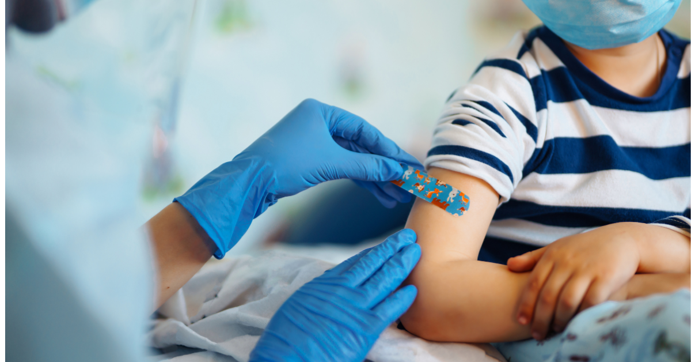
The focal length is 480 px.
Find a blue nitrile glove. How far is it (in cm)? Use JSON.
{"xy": [294, 169], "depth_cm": 40.9}
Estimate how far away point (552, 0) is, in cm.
37.7
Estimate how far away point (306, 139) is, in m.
0.416
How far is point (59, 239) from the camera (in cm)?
23.5
